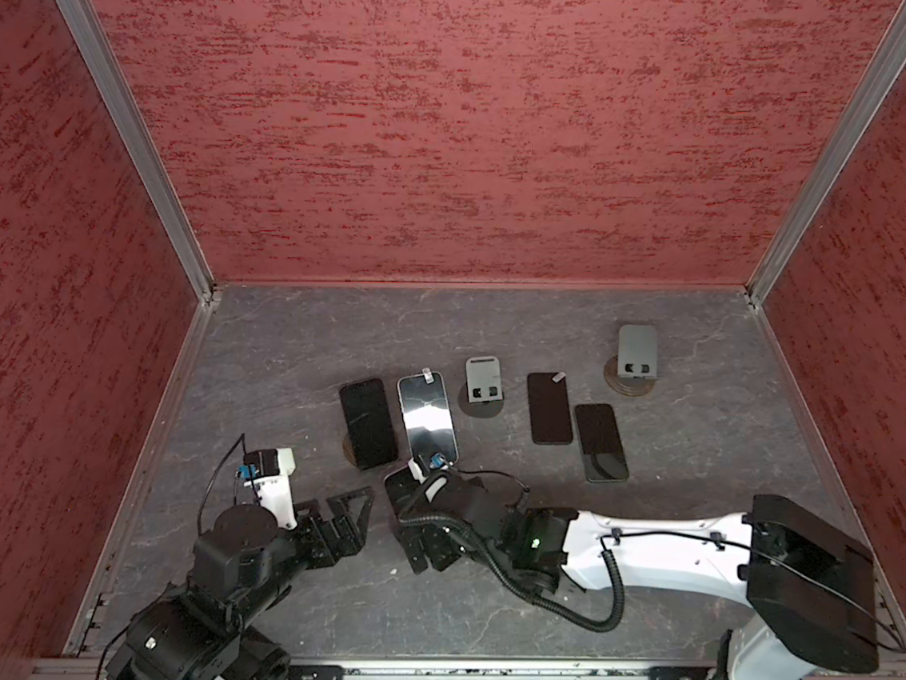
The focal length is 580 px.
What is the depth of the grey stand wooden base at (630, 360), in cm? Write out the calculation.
Physical size ~ 13.9 cm
Edges: (630, 322), (630, 398)
Size in the image = 398 - 322 = 76 px
Distance = focal length * physical size / size in the image = 580 * 13.9 / 76 = 106.1 cm
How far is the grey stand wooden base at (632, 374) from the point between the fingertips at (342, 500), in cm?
55.9
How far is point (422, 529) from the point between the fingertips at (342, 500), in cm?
11.0
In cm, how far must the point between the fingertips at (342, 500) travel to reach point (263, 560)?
19.9
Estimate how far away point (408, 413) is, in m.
0.908
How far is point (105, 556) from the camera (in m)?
0.923
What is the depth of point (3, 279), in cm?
71.3
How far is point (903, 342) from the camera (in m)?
0.873
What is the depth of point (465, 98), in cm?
93.5
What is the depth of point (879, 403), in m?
0.923
